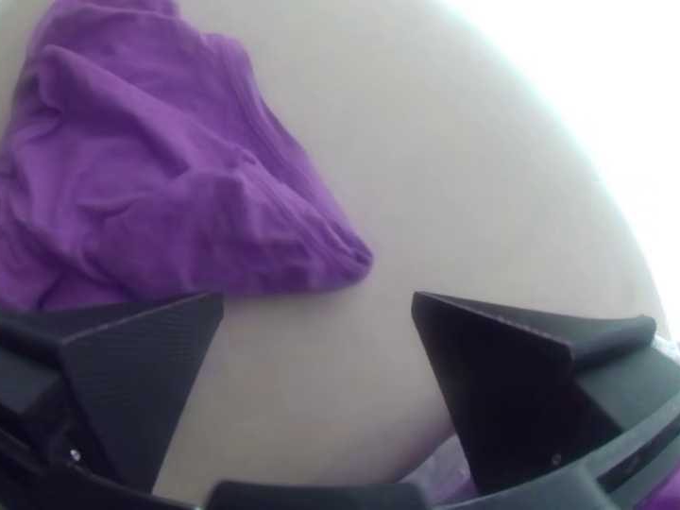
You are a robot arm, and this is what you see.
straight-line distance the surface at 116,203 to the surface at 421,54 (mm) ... 216
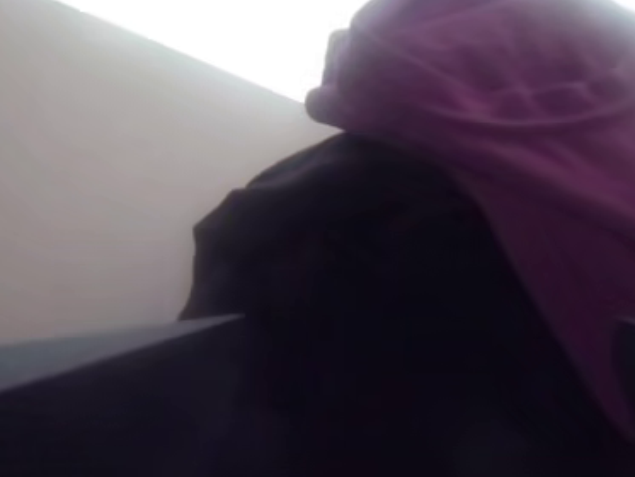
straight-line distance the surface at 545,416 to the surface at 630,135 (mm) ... 103
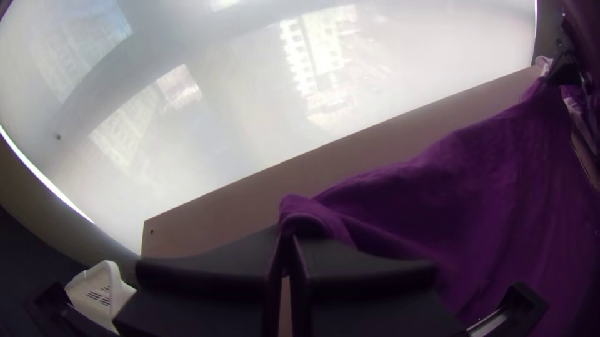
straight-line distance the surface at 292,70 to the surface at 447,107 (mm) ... 264
